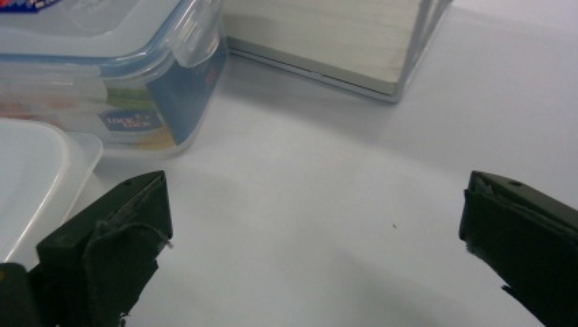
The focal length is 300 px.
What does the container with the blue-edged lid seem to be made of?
Clear plastic
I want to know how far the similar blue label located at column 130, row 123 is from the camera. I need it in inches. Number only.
6.1
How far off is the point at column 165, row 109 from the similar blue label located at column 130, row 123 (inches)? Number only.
0.8
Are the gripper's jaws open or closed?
Open
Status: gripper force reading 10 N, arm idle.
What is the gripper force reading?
The gripper force reading is 10 N.
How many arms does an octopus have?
An octopus has eight arms.
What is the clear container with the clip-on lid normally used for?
It is normally used for storing food.
